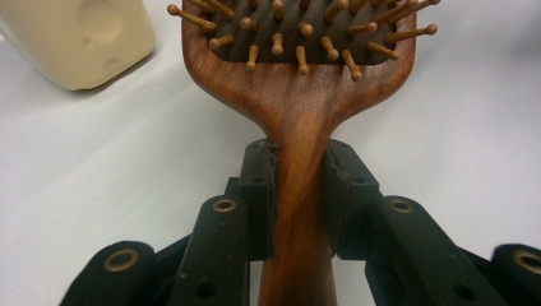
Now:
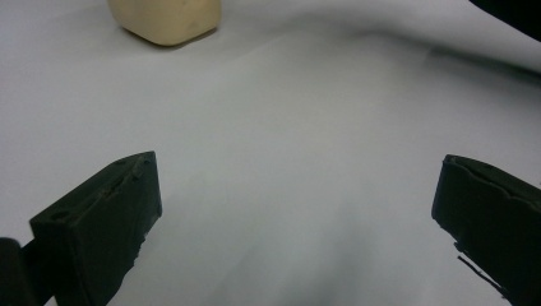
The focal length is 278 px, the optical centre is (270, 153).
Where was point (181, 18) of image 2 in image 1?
[90, 59]
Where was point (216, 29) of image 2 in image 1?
[154, 54]
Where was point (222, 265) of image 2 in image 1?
out of view
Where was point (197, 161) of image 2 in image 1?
hidden
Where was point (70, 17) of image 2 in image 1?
out of view
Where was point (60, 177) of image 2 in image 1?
out of view
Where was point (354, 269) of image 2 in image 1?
out of view
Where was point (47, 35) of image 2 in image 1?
out of view
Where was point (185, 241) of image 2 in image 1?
out of view
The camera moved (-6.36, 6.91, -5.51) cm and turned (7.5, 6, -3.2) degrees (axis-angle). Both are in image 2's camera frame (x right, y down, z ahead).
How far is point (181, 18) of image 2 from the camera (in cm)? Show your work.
In image 1: (90, 59)
Lens distortion: small
Corrected for the turn = (90, 59) rotated by (-7.5, -6, 3.2) degrees = (59, 82)
Shift in x = 59 − 181 = -122 px
Pixels from centre = 59 − 270 = -211 px
Depth = (focal length × move right − pixels from centre × move ahead) / shift = (278 × (-6.36) − (-211) × (-5.51)) / (-122) = (-1768.08 − 1162.61) / (-122) = -2930.69 / (-122) = 24.0 cm
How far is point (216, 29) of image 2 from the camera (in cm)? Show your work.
In image 1: (154, 54)
Lens distortion: small
Corrected for the turn = (154, 54) rotated by (-7.5, -6, 3.2) degrees = (128, 83)
Shift in x = 128 − 216 = -88 px
Pixels from centre = 128 − 270 = -142 px
Depth = (focal length × move right − pixels from centre × move ahead) / shift = (278 × (-6.36) − (-142) × (-5.51)) / (-88) = (-1768.08 − 782.42) / (-88) = -2550.5 / (-88) = 29.0 cm
